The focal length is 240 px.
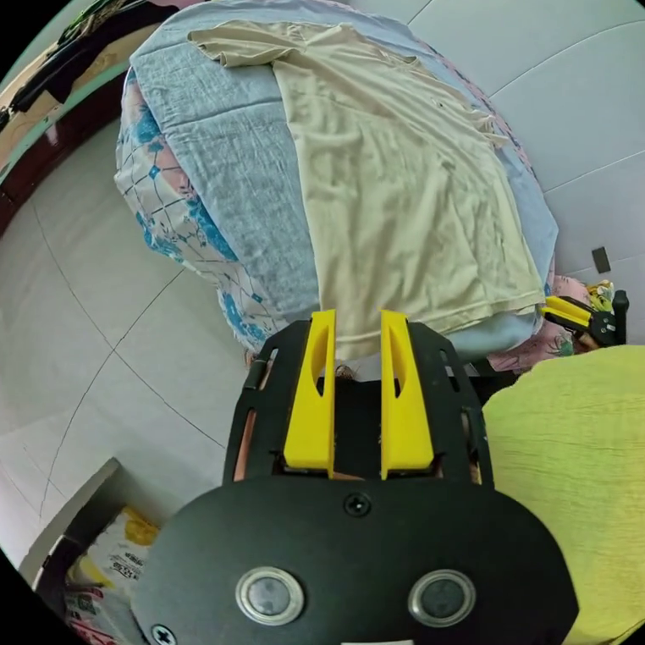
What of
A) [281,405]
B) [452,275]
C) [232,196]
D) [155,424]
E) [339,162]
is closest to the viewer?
[281,405]

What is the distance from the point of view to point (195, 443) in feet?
3.543

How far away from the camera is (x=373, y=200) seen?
327mm

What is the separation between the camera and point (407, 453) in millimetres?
61

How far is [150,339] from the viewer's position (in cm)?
107.6

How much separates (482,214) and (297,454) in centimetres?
61.4

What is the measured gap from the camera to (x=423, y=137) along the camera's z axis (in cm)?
41.6

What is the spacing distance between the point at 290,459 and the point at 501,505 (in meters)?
0.059

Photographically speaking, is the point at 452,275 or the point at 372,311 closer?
the point at 372,311

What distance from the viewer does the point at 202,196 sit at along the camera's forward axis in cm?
24.4

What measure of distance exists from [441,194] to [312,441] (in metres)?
0.496

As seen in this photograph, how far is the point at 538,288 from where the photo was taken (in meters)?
0.472

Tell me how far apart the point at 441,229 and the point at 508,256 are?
261 millimetres

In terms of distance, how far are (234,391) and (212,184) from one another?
1.126 meters

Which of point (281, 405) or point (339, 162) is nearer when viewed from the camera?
point (281, 405)

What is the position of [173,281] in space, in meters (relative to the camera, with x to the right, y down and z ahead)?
(-0.802, -0.211, 1.148)

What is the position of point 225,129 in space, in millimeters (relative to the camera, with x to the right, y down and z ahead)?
(-150, -271, 263)

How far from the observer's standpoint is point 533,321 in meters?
0.478

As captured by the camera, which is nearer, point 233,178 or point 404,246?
point 233,178

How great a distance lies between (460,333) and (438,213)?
0.226 metres

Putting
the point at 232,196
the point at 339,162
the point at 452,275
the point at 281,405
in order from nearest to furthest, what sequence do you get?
the point at 281,405
the point at 232,196
the point at 339,162
the point at 452,275

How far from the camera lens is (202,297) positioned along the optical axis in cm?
119.5

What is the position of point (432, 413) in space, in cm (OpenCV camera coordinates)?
(3.5, 3.0, 6.9)
